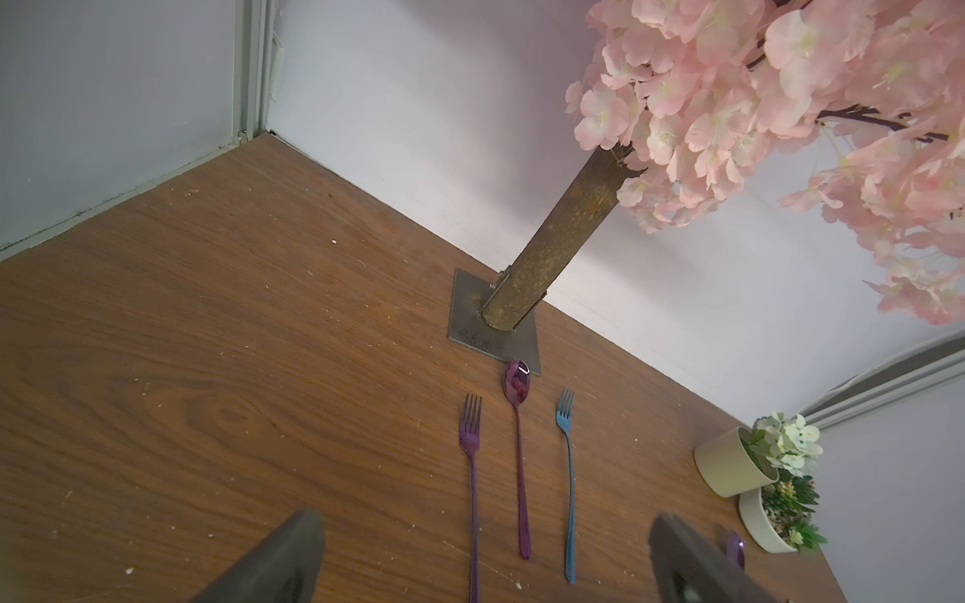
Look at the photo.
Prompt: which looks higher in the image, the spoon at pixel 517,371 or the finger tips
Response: the spoon at pixel 517,371

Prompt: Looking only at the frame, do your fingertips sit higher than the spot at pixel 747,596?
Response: yes

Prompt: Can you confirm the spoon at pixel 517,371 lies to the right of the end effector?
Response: yes

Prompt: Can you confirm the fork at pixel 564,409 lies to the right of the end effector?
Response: yes

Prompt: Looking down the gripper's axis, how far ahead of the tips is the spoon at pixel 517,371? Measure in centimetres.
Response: 32cm

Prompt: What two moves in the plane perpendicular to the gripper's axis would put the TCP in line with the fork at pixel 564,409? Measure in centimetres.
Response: 12cm to the right, 23cm down

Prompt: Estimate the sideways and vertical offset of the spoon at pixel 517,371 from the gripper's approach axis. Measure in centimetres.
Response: 5cm to the right, 17cm down

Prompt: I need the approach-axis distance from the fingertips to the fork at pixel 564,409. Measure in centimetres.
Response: 33cm

